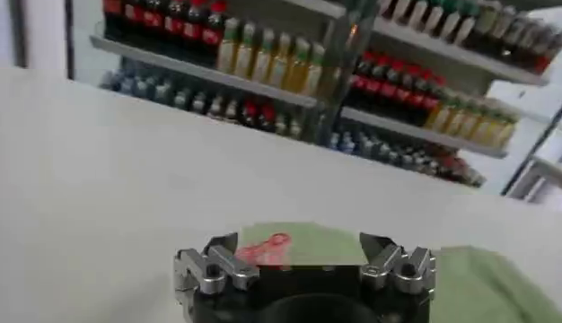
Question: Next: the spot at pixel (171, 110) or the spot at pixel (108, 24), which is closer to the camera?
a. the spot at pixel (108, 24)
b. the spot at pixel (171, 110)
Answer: b

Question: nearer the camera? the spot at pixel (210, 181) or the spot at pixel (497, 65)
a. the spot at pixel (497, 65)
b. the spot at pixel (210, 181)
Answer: b

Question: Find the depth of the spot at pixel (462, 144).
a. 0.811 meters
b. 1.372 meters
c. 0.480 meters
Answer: b

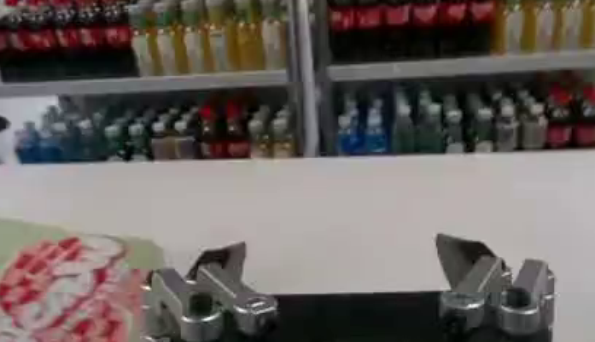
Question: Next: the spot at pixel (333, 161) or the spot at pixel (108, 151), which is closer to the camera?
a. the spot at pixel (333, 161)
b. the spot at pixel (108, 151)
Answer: a

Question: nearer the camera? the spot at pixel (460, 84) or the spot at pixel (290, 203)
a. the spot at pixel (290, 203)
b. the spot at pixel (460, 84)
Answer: a

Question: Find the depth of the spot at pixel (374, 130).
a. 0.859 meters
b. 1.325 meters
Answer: b

